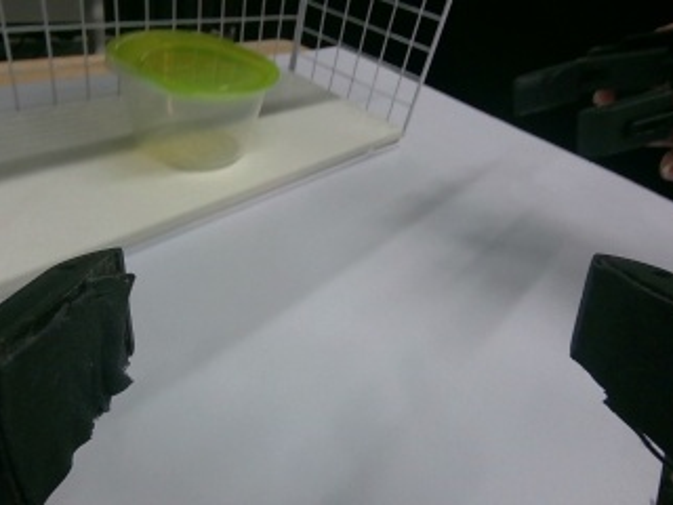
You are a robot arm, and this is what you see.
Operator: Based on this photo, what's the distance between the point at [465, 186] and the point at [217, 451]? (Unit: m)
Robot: roughly 0.319 meters
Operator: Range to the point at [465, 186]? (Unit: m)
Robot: roughly 0.416 meters
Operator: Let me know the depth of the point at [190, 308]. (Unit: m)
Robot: roughly 0.230 meters
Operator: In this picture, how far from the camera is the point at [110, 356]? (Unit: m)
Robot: roughly 0.076 meters
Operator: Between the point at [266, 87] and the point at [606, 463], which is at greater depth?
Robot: the point at [266, 87]
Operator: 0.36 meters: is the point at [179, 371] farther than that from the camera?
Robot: no
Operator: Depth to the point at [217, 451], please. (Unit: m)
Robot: roughly 0.178 meters
